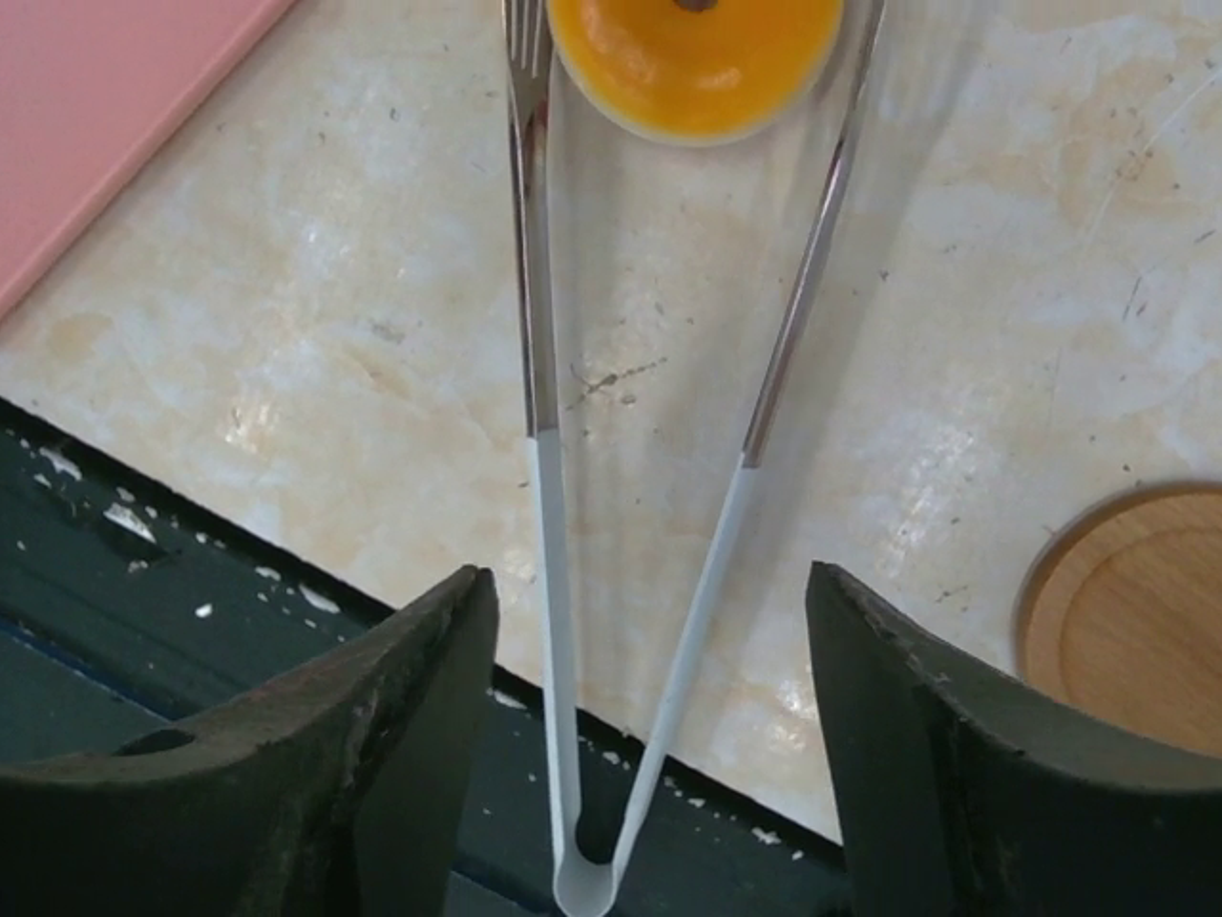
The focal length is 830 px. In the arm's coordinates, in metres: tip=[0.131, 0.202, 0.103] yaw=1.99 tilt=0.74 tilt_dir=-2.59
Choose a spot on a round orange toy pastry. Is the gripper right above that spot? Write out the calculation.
Round orange toy pastry: at (692, 67)
Where the gripper would land: (694, 491)
Gap right in the image ≈ 0.001 m
Gap up in the image ≈ 0.106 m
Image right, in the arm's axes = (cos(yaw), sin(yaw)) = (cos(1.99), sin(1.99)) = (-0.407, 0.913)
Image up, in the arm's axes = (-sin(yaw), cos(yaw)) = (-0.913, -0.407)
Move = gap right · image right + gap up · image up = 0.001 · (-0.407, 0.913) + 0.106 · (-0.913, -0.407) = (-0.097, -0.042) m
Target = tip + move = (0.131, 0.202) + (-0.097, -0.042) = (0.034, 0.160) m
Distance to move = √((-0.097)² + (-0.042)²) = 0.106 m
Lined up (within 0.02 m)? 0.106 ≥ 0.02, so no
